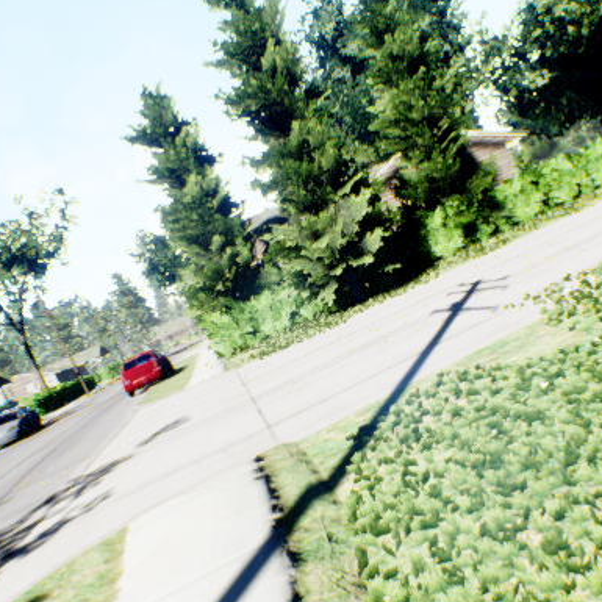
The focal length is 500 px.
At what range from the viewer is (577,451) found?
2774mm

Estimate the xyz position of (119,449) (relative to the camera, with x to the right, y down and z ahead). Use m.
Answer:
(-3.49, 2.91, 9.70)

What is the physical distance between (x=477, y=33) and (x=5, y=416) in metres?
51.7

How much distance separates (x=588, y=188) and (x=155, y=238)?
3905cm

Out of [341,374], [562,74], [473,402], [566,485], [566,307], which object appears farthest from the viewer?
[562,74]

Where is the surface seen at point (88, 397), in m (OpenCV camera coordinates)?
(-18.17, 8.54, 43.67)

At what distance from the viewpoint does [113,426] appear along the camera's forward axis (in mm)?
14527

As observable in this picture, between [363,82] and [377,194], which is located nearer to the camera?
[377,194]

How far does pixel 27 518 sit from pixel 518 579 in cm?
761

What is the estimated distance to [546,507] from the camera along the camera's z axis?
8.02ft

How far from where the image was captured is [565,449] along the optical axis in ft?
9.39

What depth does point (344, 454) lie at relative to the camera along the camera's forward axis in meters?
4.44

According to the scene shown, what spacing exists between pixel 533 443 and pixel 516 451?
0.13 meters

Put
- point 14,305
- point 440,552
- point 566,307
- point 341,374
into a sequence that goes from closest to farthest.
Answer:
point 440,552, point 566,307, point 341,374, point 14,305

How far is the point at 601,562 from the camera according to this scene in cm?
194

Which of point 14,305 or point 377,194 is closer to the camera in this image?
point 377,194

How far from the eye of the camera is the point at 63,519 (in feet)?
20.9

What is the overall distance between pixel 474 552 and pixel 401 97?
23.0m

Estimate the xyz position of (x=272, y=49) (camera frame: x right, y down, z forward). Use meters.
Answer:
(-0.87, -8.31, 17.64)

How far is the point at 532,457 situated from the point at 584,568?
2.99ft

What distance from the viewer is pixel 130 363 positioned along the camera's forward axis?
74.8 ft

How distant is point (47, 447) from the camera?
16.7 meters

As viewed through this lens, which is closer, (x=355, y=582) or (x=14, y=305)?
(x=355, y=582)
